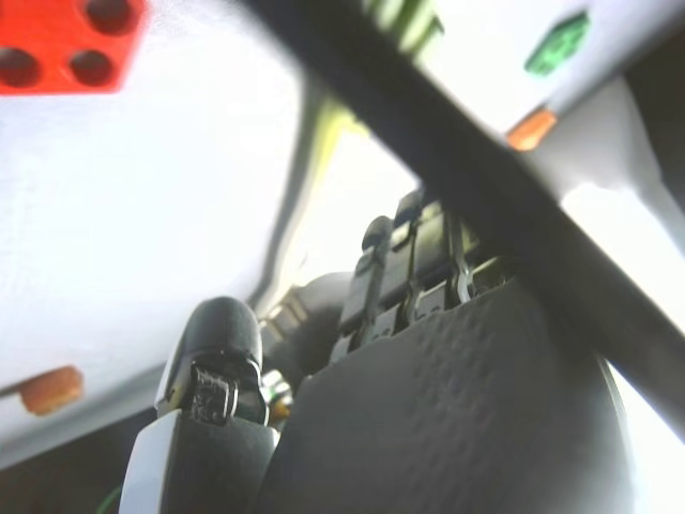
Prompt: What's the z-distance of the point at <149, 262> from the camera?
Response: 23.0 centimeters.

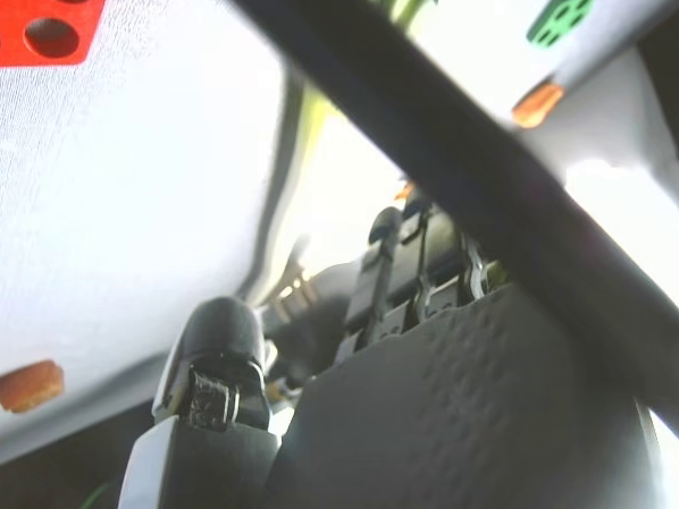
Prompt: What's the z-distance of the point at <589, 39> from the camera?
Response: 30.9 centimeters.

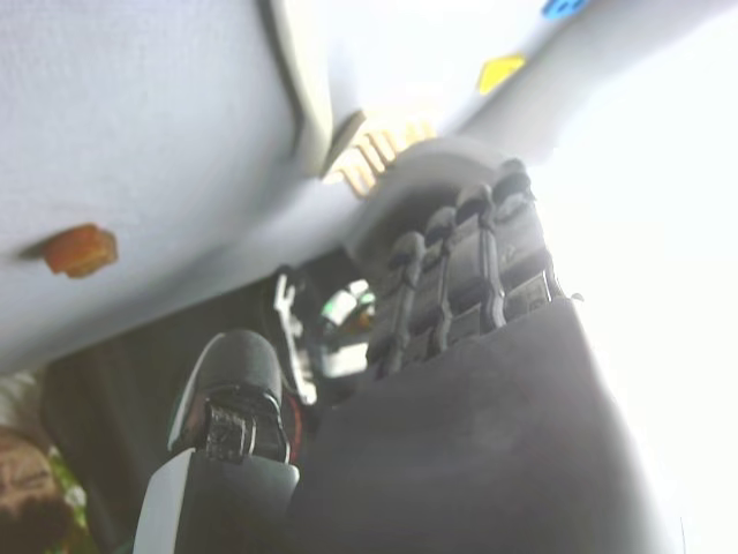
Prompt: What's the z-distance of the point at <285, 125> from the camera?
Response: 29.8 centimeters.

